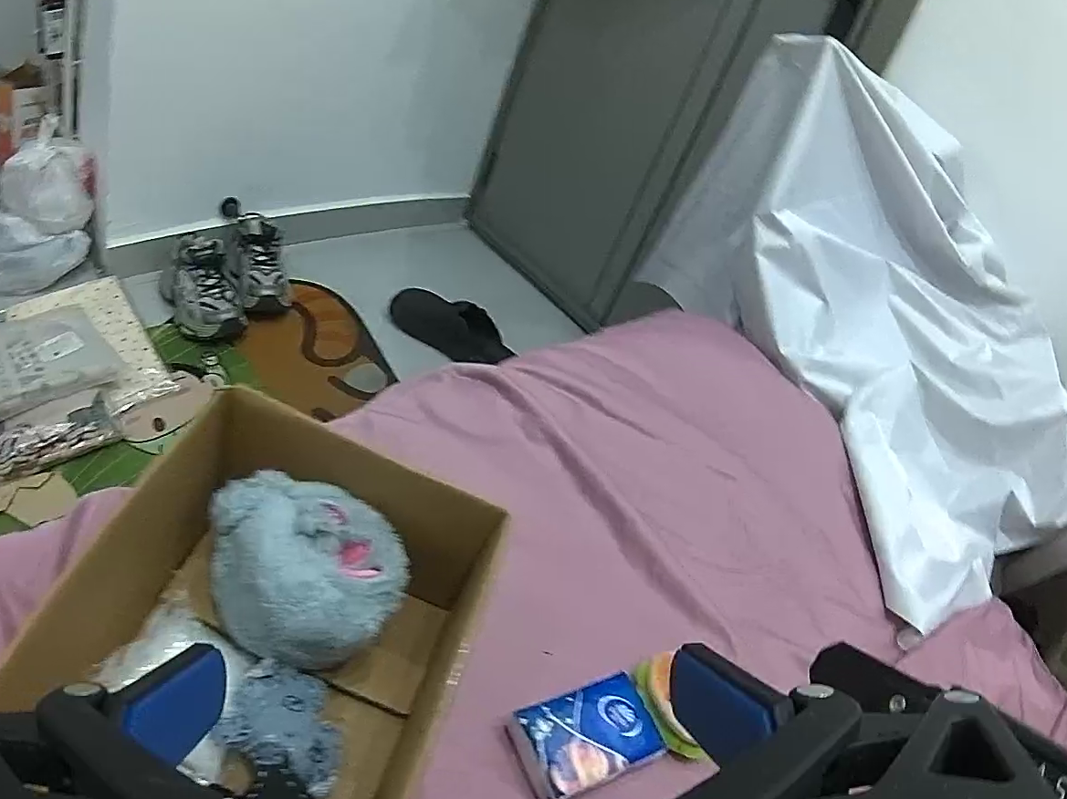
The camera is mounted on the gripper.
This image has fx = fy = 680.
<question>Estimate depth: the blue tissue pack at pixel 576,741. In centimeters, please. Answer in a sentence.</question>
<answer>The distance between the lens and the blue tissue pack at pixel 576,741 is 30.3 cm.</answer>
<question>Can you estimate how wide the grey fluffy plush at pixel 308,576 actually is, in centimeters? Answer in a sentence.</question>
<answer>The true width of the grey fluffy plush at pixel 308,576 is 8.7 cm.</answer>
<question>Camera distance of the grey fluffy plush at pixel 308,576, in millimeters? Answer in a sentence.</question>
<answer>From the lens, the grey fluffy plush at pixel 308,576 is about 270 mm away.</answer>
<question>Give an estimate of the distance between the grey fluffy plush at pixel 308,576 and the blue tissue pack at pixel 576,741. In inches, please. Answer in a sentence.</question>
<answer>The distance from the grey fluffy plush at pixel 308,576 to the blue tissue pack at pixel 576,741 is 5.8 in.</answer>
